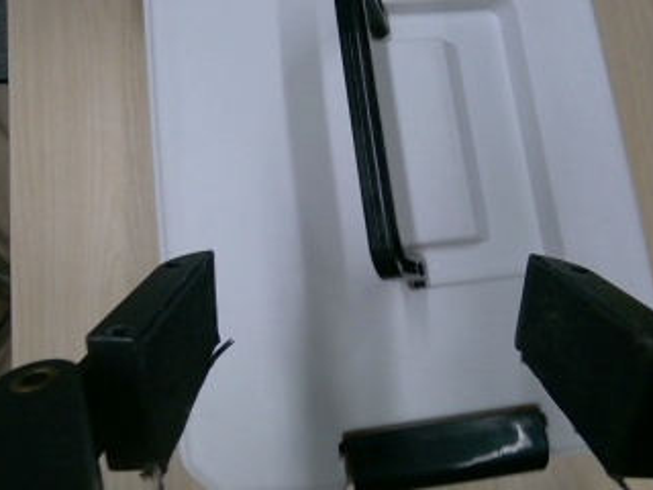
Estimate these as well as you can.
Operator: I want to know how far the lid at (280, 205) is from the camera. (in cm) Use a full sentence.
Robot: The distance between the camera and the lid at (280, 205) comes out to 16.0 centimeters.
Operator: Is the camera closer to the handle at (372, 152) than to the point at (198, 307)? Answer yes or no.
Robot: No.
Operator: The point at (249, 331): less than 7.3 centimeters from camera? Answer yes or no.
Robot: No.
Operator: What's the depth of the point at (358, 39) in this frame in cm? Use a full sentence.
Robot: The distance between the lens and the point at (358, 39) is 16.3 centimeters.
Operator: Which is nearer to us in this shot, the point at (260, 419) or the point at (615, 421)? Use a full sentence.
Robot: Between the point at (260, 419) and the point at (615, 421), the one more in the foreground is the point at (615, 421).
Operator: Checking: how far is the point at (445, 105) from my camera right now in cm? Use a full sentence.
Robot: The point at (445, 105) appears at a camera distance of 17.0 centimeters.
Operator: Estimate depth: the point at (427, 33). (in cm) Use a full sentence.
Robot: Seen from the camera, the point at (427, 33) lies at a depth of 17.6 centimeters.
